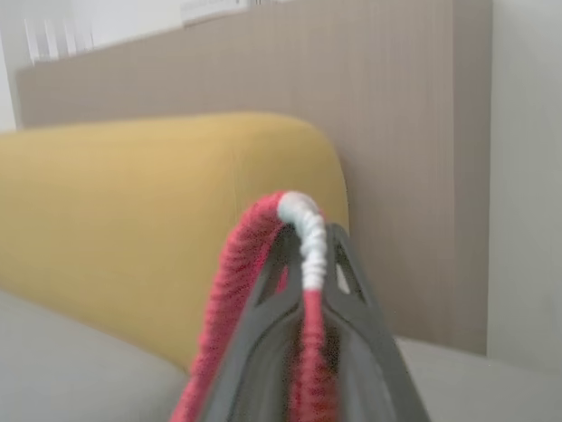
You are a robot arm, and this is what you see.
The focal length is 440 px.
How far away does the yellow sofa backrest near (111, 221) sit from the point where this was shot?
That's 0.757 meters.
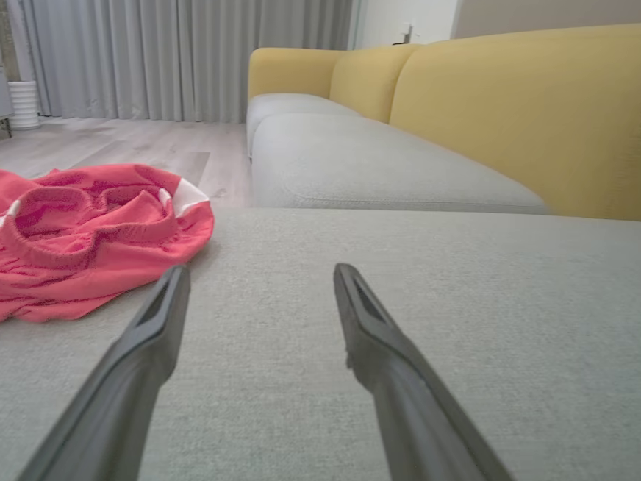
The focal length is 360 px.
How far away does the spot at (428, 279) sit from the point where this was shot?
That's 0.330 meters.
